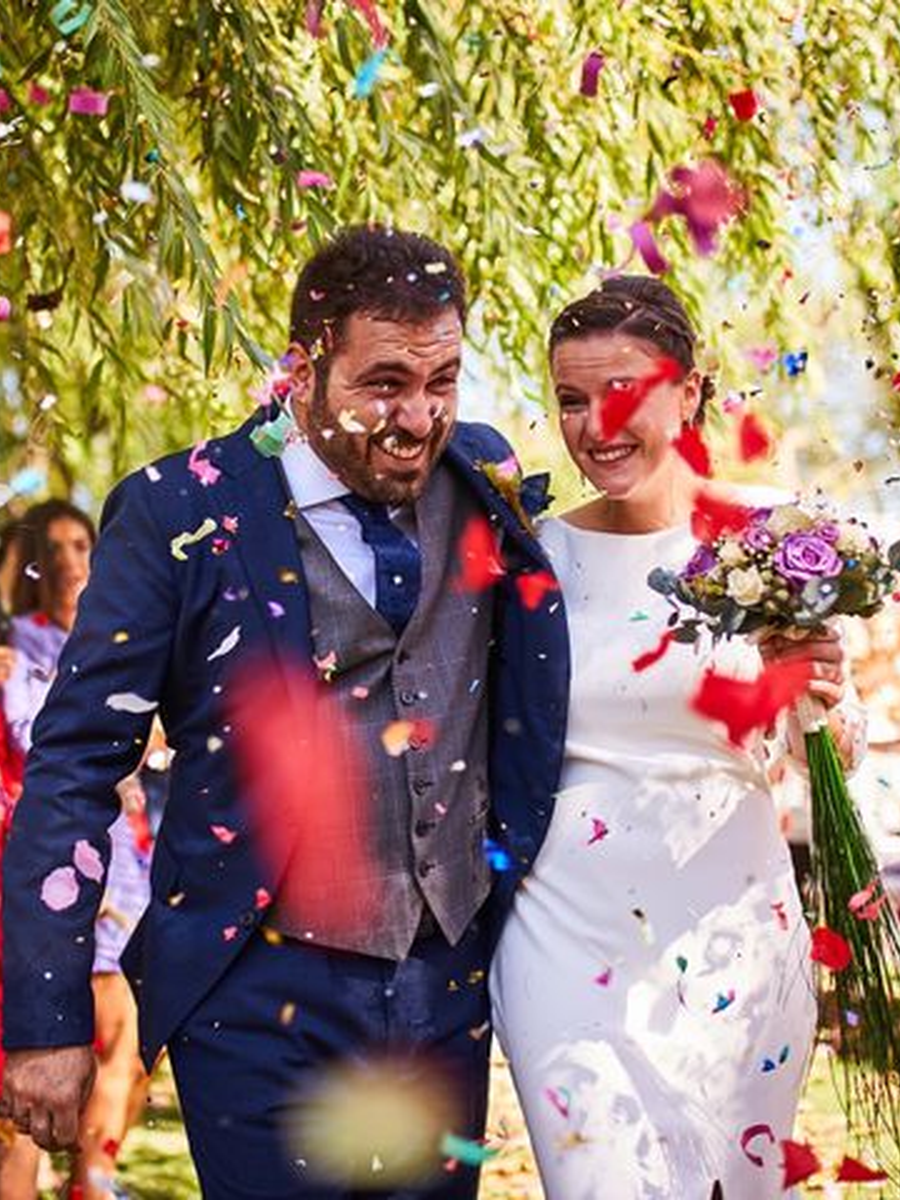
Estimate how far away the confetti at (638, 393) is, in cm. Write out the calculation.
Edge pixels: (600, 432), (676, 363)
Real size ≈ 15.0 cm
Apparent size = sqrt((676 - 600)^2 + (432 - 363)^2) = 103 px
Focal length ≈ 2360 px
Distance from the camera = focal length * real size / apparent size = 2360 * 15.0 / 103 = 343.7 cm
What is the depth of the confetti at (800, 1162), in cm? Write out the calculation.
Edge pixels: (792, 1139), (792, 1188)
Real size ≈ 7.0 cm
Apparent size = 1188 - 1139 = 49 px
Distance from the camera = focal length * real size / apparent size = 2360 * 7.0 / 49 = 337.1 cm
